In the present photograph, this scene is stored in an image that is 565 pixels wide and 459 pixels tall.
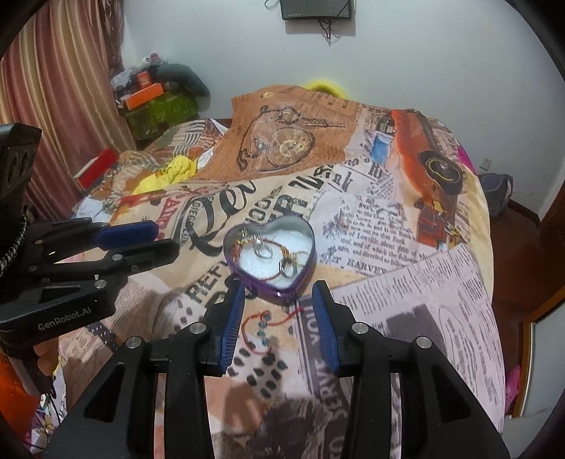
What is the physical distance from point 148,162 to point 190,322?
2.930ft

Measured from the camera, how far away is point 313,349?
172mm

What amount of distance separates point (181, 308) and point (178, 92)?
1668 millimetres

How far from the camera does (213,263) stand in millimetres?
258

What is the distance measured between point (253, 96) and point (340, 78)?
2.657ft

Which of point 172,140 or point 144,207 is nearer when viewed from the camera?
point 144,207

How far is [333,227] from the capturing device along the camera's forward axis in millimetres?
273

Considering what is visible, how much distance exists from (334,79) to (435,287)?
131.5 centimetres

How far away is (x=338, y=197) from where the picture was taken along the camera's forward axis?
29.2cm

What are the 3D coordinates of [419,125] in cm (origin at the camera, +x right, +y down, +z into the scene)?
(44.2, -33.0, 49.9)

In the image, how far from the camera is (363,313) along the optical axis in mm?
191

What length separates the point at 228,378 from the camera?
152mm

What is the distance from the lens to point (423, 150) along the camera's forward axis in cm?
47.4

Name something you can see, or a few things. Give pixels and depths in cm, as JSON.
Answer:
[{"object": "rumpled yellow cloth", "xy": [176, 170], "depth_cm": 57.4}, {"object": "bedspread", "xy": [406, 300], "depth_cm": 19.2}, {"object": "tin", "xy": [283, 286], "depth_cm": 19.9}]

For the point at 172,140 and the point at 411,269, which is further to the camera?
the point at 172,140

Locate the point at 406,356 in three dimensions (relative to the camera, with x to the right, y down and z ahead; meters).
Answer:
(0.050, 0.047, 0.062)

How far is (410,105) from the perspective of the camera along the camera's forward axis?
953 mm

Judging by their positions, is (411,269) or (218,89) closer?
(411,269)
